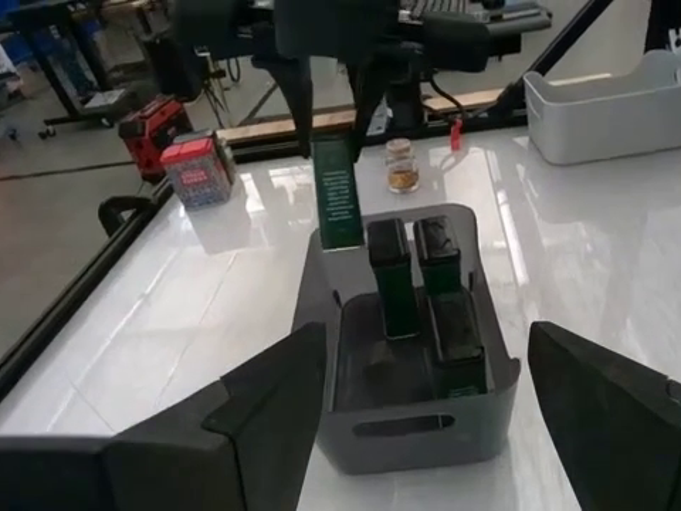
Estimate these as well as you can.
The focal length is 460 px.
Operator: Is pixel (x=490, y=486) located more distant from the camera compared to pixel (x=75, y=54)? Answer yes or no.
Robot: no
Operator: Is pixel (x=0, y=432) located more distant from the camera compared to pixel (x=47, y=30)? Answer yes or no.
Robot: no
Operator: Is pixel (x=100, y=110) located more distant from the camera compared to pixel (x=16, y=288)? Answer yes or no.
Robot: yes
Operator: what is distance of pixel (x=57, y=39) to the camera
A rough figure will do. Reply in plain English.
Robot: Roughly 4.0 m.
